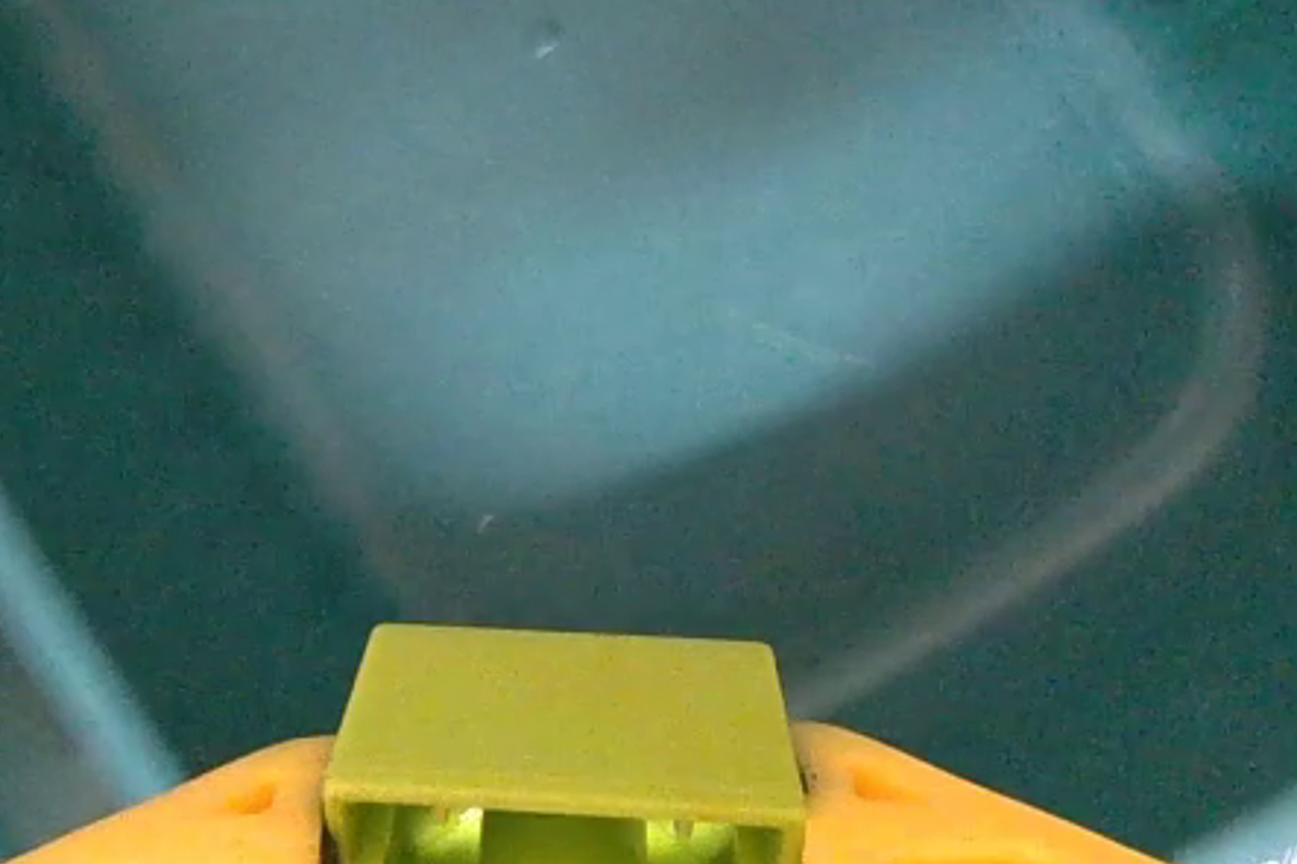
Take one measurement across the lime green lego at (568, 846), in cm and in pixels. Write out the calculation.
True span ≈ 2.9 cm
Edges: (338, 846), (800, 846)
Span in the image = 800 − 338 = 462 px
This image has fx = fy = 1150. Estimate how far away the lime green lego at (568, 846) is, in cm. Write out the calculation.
Distance = focal length × true span ÷ span in the image = 1150 × 2.9 ÷ 462 = 7.2 cm
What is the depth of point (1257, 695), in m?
0.12
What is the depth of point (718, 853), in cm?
7.5
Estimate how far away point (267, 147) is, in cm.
18.0
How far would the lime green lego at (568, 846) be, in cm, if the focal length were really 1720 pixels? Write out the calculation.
Distance = focal length × true span ÷ span in the image = 1720 × 2.9 ÷ 462 = 10.8 cm
